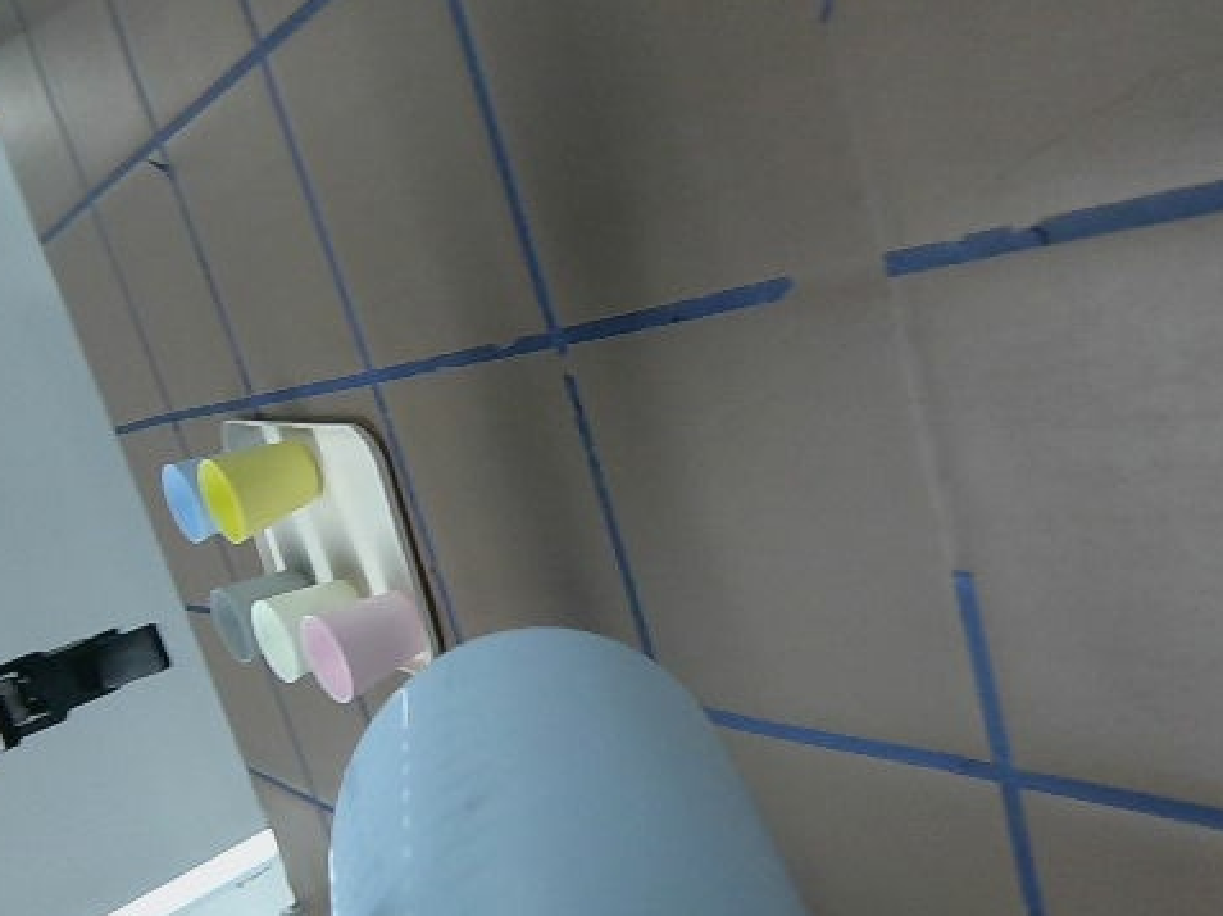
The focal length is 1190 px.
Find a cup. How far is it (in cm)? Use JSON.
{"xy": [357, 645], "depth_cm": 94.4}
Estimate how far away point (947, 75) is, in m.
0.444
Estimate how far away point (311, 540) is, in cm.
111.0
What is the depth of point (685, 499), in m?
0.661
